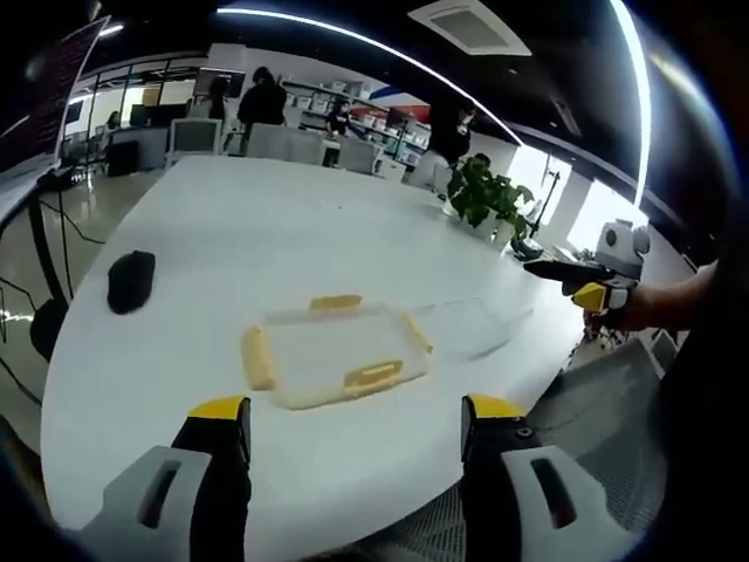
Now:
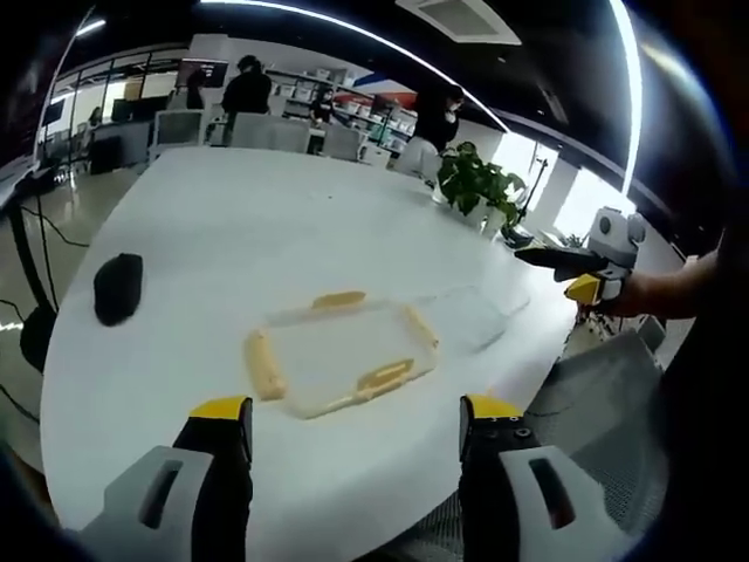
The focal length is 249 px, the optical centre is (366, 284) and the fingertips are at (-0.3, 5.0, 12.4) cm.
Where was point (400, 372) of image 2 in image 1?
[389, 373]
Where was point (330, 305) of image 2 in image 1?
[329, 307]
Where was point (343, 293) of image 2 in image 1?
[339, 296]
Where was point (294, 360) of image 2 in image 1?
[288, 356]
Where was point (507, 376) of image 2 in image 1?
[506, 383]
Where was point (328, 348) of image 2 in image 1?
[322, 347]
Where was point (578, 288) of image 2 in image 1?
[584, 295]
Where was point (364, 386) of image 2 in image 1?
[351, 384]
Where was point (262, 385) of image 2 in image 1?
[256, 377]
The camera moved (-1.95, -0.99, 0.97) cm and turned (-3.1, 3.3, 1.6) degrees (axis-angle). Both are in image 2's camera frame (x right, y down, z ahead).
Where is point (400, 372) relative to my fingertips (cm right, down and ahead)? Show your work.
Same point in image 1: (389, 373)
Lens distortion: small
With the camera's turn undone = (389, 373) rotated by (3.1, -3.3, -1.6) degrees = (377, 357)
Shift in x = 377 - 400 = -23 px
Pixels from centre = 377 - 366 = 11 px
Depth = (focal length * move right - pixels from centre * move ahead) / shift = (249 * (-1.95) - 11 * 0.97) / (-23) = (-485.55 - 10.67) / (-23) = -496.22 / (-23) = 21.6 cm
Right of the camera: about 3.1 cm
Down from the camera: about 8.1 cm
Offset = (right, down, depth) - fingertips = (3.1, 8.1, 21.6) - (-0.3, 5.0, 12.4) = (3.4, 3.1, 9.2) cm
Between the fingers? no
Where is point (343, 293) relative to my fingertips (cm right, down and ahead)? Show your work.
Same point in image 1: (339, 296)
Lens distortion: small
With the camera's turn undone = (339, 296) rotated by (3.1, -3.3, -1.6) degrees = (325, 284)
Shift in x = 325 - 343 = -18 px
Pixels from centre = 325 - 366 = -41 px
Depth = (focal length * move right - pixels from centre * move ahead) / shift = (249 * (-1.95) - (-41) * 0.97) / (-18) = (-485.55 - (-39.77)) / (-18) = -445.78 / (-18) = 24.8 cm
Right of the camera = (x - centre x) * depth / focal length = (343 - 366) * 24.8 / 249 = -2.3 cm
Down from the camera = (y - centre y) * depth / focal length = (293 - 284) * 24.8 / 249 = 0.9 cm
Offset = (right, down, depth) - fingertips = (-2.3, 0.9, 24.8) - (-0.3, 5.0, 12.4) = (-2.0, -4.1, 12.4) cm
Between the fingers? no
